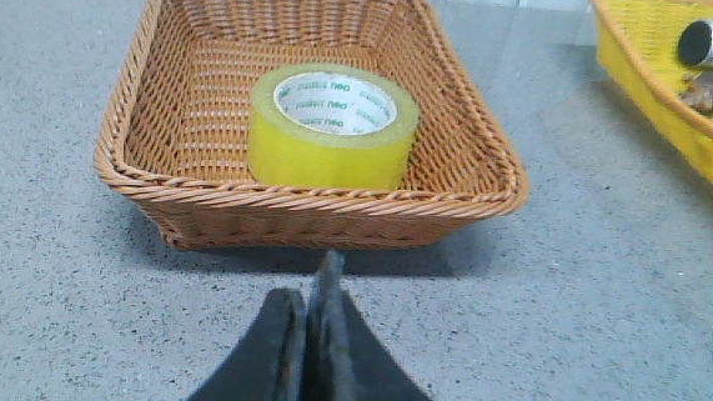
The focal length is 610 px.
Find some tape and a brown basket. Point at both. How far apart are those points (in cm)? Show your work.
Tape: pixel (331, 141), depth ≈ 36.0 cm
Brown basket: pixel (217, 28), depth ≈ 57.7 cm
Offset in the image plane ≈ 16.1 cm
Depth offset = 57.7 − 36.0 = 21.7 cm
Straight-line distance = √(offset in the image plane² + depth offset²) = √(16.1² + 21.7²) = 27.0 cm
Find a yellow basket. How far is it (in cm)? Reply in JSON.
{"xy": [642, 23], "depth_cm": 64.1}
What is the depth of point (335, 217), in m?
0.328
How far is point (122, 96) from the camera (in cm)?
37.0
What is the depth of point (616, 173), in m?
0.496
